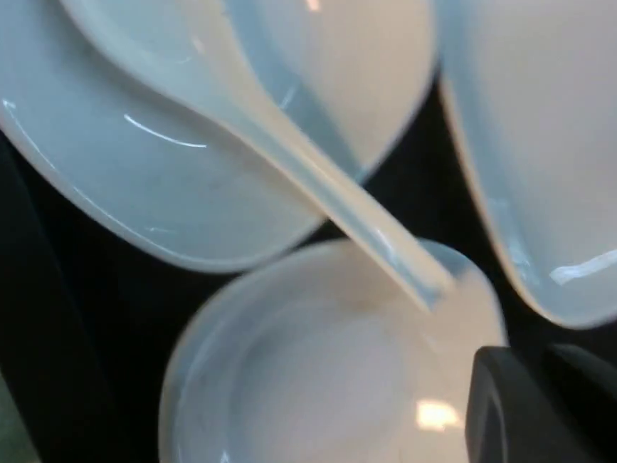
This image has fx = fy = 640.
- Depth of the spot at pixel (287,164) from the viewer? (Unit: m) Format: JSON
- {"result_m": 0.210}
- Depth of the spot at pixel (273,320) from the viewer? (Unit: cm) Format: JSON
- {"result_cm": 23.0}
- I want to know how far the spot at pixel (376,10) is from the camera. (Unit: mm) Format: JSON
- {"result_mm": 226}
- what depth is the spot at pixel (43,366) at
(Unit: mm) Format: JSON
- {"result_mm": 188}
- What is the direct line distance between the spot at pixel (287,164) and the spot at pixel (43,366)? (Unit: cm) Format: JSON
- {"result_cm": 9.7}
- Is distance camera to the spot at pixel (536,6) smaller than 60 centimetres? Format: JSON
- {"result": true}
